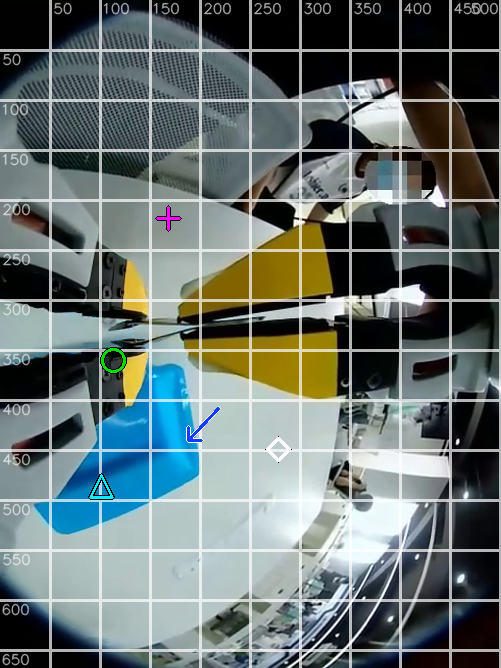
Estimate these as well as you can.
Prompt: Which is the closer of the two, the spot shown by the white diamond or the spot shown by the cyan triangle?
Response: the spot shown by the cyan triangle

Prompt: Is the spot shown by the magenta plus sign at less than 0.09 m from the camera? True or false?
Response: false

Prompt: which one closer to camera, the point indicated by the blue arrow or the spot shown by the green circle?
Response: the spot shown by the green circle

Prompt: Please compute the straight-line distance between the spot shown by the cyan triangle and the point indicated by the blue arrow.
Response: 0.107 m

